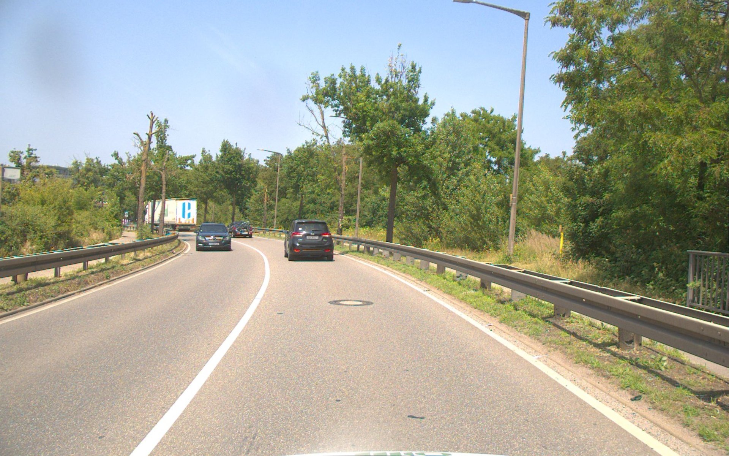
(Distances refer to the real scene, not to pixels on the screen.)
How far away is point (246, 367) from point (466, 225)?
25.8m

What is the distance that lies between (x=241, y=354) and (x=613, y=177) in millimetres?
12077

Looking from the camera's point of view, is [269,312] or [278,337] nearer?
[278,337]

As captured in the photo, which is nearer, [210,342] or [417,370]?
[417,370]

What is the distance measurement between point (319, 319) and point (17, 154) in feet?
155

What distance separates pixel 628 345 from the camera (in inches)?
267

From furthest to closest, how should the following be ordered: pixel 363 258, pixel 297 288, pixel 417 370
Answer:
pixel 363 258, pixel 297 288, pixel 417 370

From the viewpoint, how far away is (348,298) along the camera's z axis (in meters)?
12.1

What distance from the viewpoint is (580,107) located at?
11413 mm

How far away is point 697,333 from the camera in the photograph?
5.27 metres

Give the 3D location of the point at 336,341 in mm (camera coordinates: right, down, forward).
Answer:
(-444, 1454, 8015)

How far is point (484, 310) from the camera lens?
1025 cm

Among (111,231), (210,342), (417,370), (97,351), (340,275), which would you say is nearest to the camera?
(417,370)

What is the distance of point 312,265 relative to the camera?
21328mm

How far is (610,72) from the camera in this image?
12.8 meters

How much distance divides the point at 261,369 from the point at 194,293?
693cm

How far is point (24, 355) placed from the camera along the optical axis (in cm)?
698

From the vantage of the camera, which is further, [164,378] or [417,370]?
[417,370]

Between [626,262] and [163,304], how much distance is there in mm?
10032

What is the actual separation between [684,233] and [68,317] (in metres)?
13.0

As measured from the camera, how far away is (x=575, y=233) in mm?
16964

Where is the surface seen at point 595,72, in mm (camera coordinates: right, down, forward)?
(4114, -2653, 11222)

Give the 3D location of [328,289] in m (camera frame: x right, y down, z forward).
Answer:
(-0.95, 1.40, 13.74)
